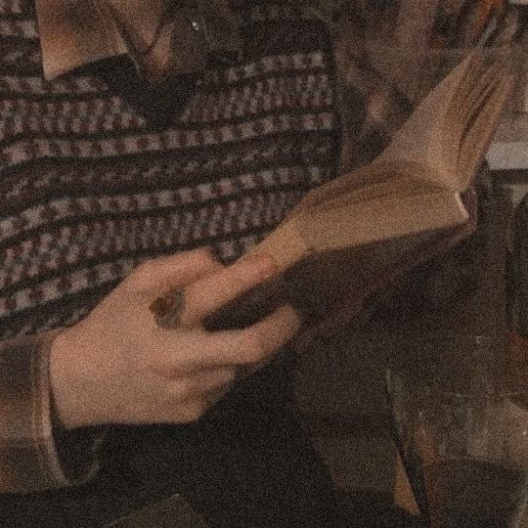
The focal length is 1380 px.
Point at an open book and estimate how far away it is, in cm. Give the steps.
Location: (384, 201)
Edge pixels: (211, 328), (510, 81)
Span in pixels = sqrt((510 - 211)**2 + (328 - 81)**2) = 388 px
Physical span ~ 22.0 cm
Distance from the camera = focal length * physical span / span in pixels = 1380 * 22.0 / 388 = 78.2 cm
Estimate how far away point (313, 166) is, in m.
1.097
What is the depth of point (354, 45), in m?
1.142
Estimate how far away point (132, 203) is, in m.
0.995
